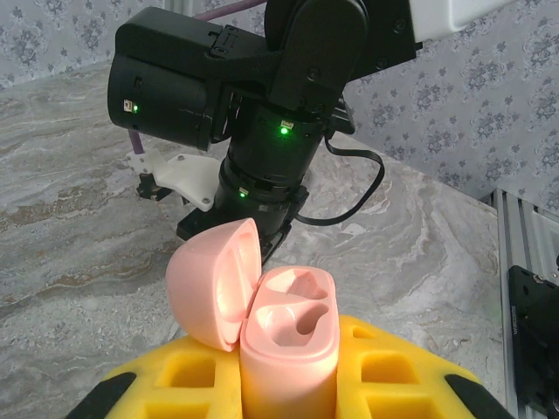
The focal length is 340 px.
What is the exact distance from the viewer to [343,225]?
449 mm

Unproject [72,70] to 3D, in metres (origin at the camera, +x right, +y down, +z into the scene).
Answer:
(-0.360, -0.239, 0.579)

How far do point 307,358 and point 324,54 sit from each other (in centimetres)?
13.4

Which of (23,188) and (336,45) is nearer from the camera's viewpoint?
(336,45)

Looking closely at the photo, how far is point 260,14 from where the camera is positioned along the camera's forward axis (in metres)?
0.659

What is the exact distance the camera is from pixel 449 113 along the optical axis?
60.8cm

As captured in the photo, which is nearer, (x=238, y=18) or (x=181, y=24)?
(x=181, y=24)

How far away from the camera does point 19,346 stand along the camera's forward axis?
255 mm

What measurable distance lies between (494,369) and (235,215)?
1.042ft

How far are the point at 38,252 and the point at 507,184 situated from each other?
0.718 m

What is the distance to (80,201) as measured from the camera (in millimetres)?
366

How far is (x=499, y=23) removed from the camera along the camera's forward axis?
51.1 centimetres

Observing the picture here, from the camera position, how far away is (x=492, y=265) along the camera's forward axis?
470mm

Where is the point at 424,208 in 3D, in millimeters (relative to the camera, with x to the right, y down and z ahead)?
(216, -3, 526)

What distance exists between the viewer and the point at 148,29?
0.176m

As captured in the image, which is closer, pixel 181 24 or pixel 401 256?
pixel 181 24

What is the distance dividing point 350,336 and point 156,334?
257mm
